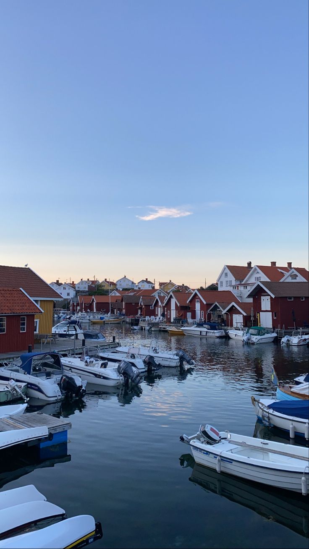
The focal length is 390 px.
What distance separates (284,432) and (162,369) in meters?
15.2

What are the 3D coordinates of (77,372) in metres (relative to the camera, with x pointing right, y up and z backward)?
(-4.79, -6.10, -24.44)

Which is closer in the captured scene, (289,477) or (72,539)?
(72,539)

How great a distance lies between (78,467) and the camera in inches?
472

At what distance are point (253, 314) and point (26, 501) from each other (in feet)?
158

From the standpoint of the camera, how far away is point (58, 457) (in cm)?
1286

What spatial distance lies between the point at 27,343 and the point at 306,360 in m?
22.3

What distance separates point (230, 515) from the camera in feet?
30.7

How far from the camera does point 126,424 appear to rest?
53.4 ft

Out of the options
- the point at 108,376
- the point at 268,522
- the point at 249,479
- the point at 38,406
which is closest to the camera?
the point at 268,522

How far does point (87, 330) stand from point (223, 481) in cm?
4802

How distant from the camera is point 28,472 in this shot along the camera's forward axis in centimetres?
1180

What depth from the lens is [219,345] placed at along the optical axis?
4412cm

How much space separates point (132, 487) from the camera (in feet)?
34.9

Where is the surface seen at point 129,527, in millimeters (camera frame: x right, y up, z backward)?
(-559, -5665, -8742)

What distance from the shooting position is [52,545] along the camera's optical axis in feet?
23.7

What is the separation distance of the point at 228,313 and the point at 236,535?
50.0 metres

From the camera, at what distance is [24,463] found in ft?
41.0

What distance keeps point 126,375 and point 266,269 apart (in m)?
52.2

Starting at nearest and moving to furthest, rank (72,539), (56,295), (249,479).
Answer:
(72,539) < (249,479) < (56,295)

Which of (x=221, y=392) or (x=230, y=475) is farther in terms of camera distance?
(x=221, y=392)

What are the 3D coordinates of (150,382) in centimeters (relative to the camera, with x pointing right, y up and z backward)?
(-23, -703, -2542)

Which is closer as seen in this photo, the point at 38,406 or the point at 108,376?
the point at 38,406
